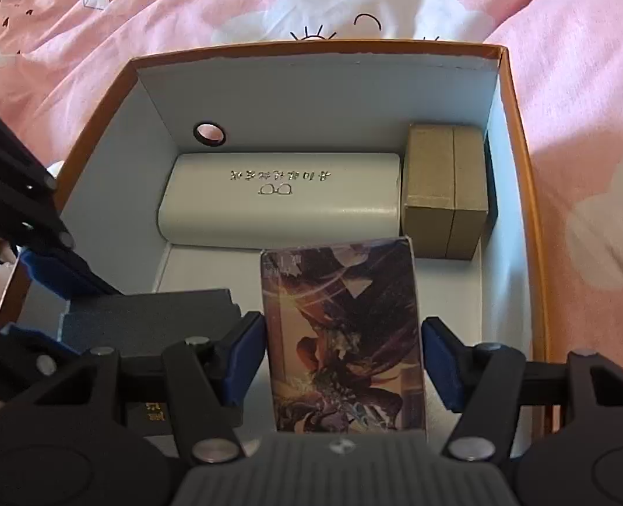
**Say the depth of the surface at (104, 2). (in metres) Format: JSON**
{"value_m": 0.438}

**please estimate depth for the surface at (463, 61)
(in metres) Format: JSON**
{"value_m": 0.196}

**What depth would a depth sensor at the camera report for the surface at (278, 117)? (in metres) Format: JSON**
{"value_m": 0.257}

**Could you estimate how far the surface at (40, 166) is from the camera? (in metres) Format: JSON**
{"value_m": 0.156}

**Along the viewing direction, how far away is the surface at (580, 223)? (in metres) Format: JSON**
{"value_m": 0.207}

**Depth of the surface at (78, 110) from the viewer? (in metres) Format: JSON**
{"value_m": 0.340}

